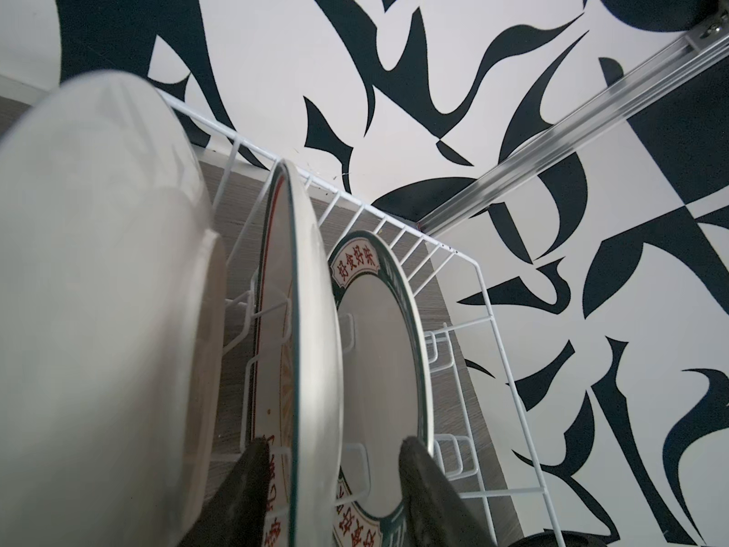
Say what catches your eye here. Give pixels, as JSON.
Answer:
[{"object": "white wire dish rack", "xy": [503, 351]}]

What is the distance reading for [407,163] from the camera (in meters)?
0.453

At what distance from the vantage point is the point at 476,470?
35.5cm

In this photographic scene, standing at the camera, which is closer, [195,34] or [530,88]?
[195,34]

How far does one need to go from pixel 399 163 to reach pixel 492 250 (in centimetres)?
22.7

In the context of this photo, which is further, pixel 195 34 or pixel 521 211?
pixel 521 211

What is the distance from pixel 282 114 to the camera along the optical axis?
32.1 centimetres

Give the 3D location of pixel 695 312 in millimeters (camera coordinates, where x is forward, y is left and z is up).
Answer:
(386, -381, -42)

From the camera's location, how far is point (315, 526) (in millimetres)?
66

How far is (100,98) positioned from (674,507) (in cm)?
59.8

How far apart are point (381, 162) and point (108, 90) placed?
0.392 metres

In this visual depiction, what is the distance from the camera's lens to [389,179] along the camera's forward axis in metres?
0.472

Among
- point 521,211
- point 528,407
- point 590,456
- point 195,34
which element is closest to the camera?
point 195,34

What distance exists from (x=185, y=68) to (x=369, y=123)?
0.644ft

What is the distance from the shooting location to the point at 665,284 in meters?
0.404

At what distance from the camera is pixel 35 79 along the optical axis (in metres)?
0.223

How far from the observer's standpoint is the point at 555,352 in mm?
476

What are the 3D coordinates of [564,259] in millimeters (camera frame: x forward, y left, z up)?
(477, -293, 19)
